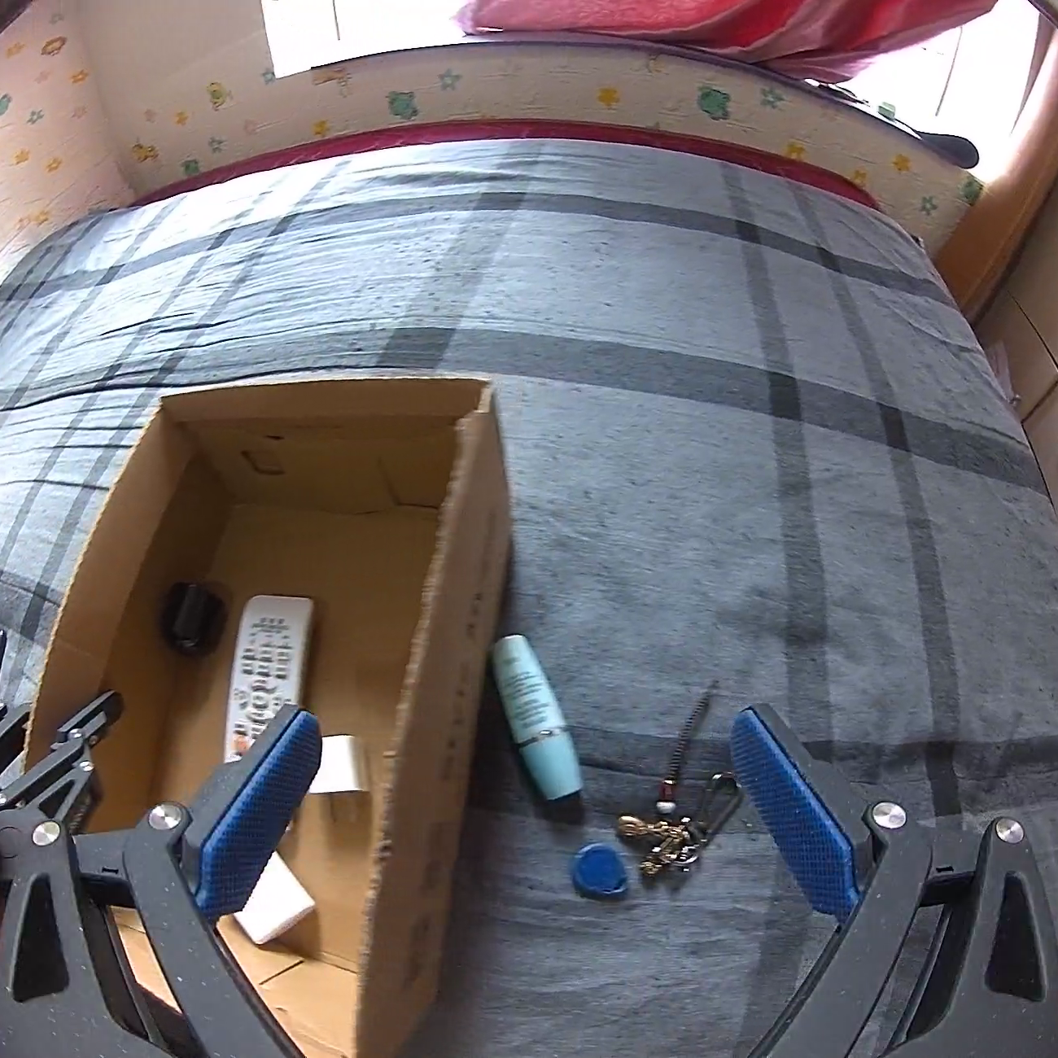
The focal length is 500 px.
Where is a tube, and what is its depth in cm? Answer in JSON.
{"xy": [534, 717], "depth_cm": 24.0}
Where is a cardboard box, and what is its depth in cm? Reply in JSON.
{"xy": [450, 651], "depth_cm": 18.7}
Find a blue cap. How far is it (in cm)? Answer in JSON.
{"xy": [600, 869], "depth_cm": 22.0}
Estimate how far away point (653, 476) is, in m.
0.327
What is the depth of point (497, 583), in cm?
26.8
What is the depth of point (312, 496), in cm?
30.7
